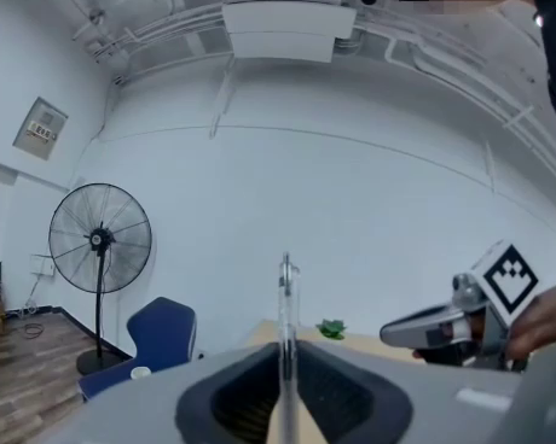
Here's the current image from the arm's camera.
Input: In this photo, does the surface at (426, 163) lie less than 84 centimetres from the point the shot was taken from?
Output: no
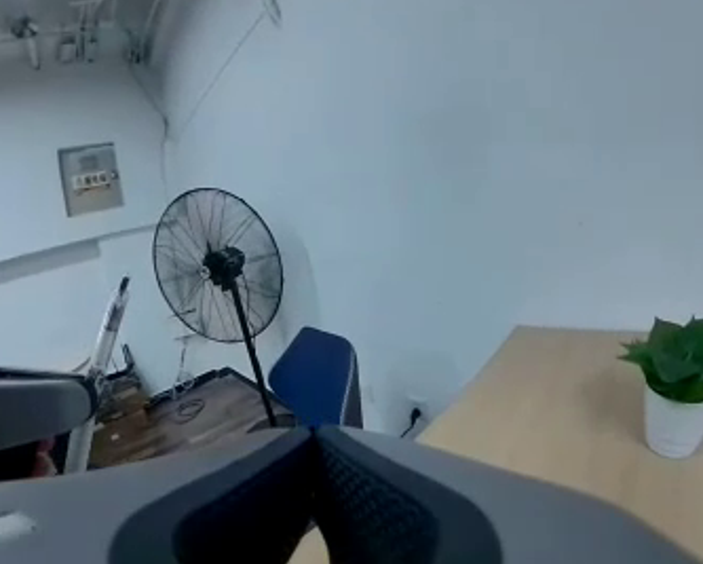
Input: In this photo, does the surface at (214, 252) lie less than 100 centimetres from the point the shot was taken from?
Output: no
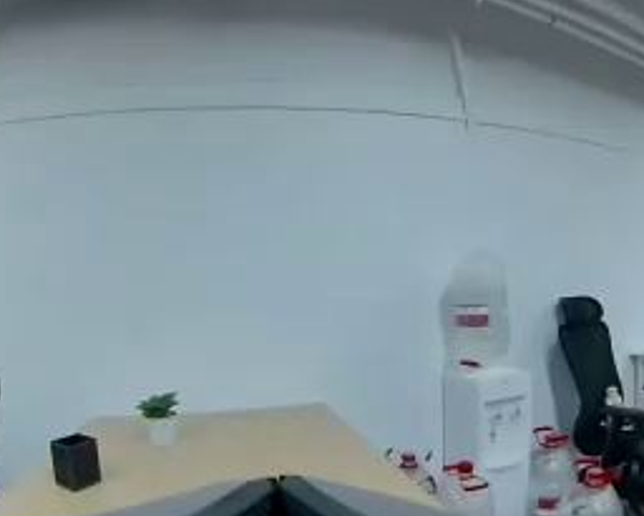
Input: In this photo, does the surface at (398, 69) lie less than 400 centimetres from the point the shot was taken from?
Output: yes
